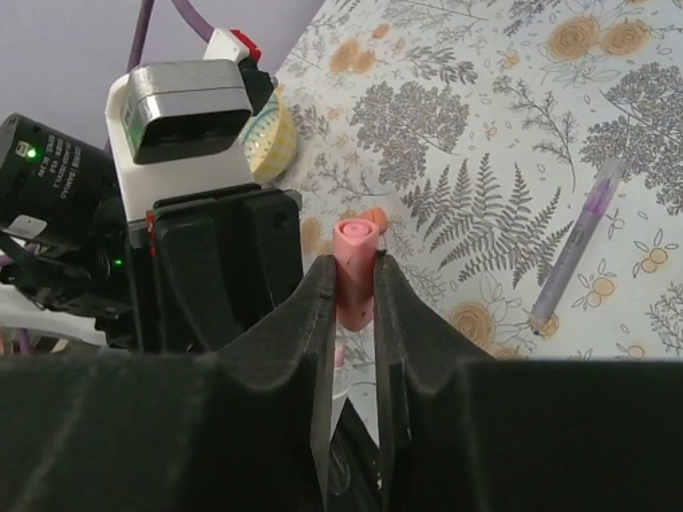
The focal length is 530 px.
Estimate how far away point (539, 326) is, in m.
0.341
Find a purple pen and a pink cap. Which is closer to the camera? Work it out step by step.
Purple pen: pixel (610, 174), depth ≈ 33.9 cm
Pink cap: pixel (356, 235), depth ≈ 14.0 cm
Depths: 14.0 < 33.9
Answer: pink cap
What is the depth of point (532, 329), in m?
0.347
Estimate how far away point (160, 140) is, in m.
0.199
